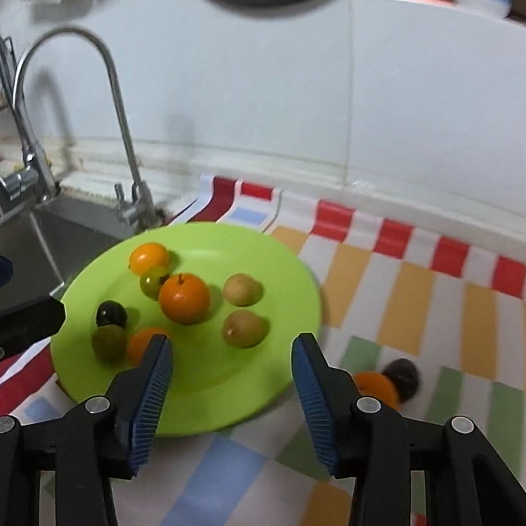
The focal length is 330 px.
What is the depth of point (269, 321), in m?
0.251
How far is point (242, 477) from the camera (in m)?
0.166
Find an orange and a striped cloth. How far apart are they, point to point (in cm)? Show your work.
Orange: at (145, 255), depth ~ 29.2 cm
Striped cloth: at (389, 285), depth ~ 27.8 cm
Gap across the image ~ 22.4 cm
Depth gap = 29.2 - 27.8 = 1.4 cm
Distance = sqrt(gap across the image**2 + depth gap**2) = sqrt(22.4**2 + 1.4**2) = 22.4 cm
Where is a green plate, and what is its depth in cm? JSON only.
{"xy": [220, 384], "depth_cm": 20.9}
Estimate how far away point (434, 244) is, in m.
0.294
